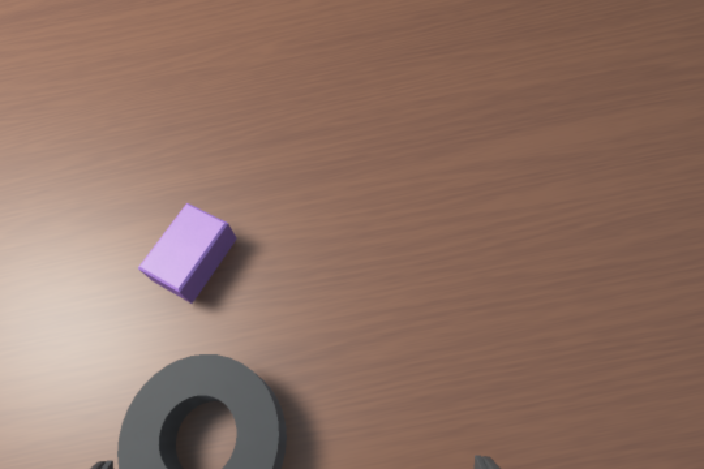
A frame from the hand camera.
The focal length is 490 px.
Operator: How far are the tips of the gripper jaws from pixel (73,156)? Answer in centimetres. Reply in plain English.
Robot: From the end effector fingertips to pixel (73,156) it is 23.5 cm.
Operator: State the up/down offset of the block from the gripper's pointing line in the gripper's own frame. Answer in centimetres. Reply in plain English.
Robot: The TCP, moving up or down in the tool frame to center on the block, needs to go 4.2 cm up.
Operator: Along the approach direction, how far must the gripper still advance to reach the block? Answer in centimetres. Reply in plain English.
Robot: Looking down the gripper's axis, the fingertips are behind the block by 10.2 cm.
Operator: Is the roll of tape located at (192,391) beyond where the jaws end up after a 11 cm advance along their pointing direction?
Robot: no
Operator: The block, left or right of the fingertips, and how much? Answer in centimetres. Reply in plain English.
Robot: The lateral offset of the block from the gripper fingertips is 5.6 cm left.
